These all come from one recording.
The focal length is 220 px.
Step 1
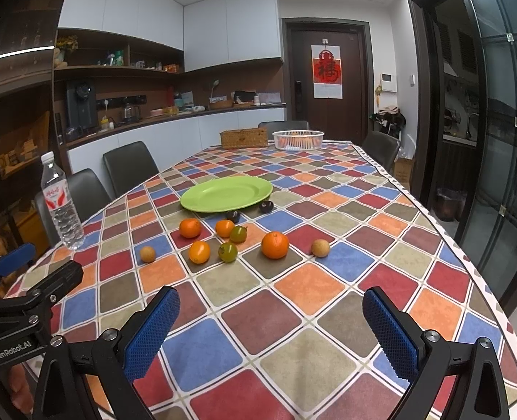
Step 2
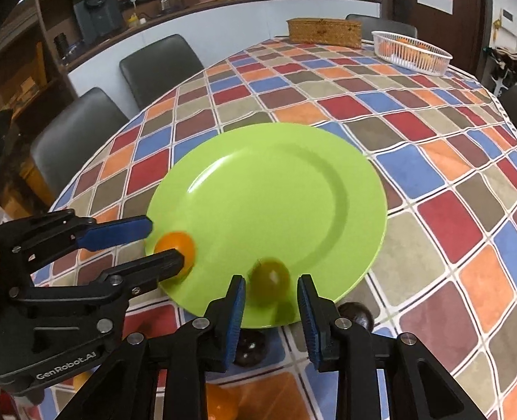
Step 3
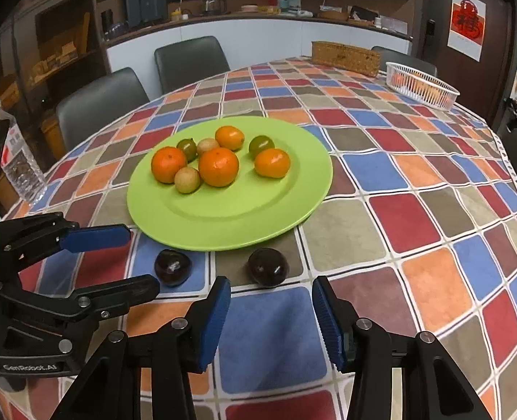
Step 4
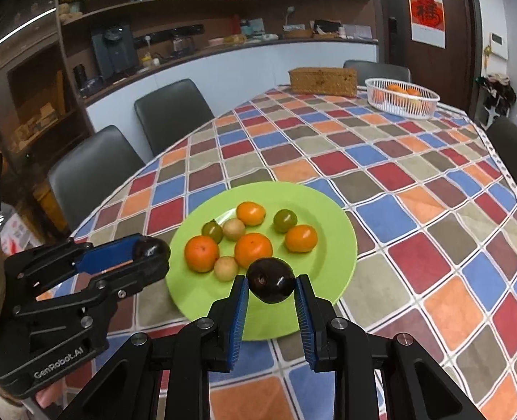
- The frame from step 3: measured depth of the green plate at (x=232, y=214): 7.5 inches
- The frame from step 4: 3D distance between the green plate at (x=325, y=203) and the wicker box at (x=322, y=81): 25.0 inches
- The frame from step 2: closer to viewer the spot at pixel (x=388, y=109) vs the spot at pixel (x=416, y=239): the spot at pixel (x=416, y=239)
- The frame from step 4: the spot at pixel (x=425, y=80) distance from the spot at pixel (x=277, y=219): 86.8 inches
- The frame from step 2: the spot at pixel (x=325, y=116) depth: 11.0 inches
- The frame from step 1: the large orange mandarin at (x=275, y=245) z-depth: 11.6 inches
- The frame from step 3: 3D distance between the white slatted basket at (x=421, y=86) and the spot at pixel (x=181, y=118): 24.6 inches
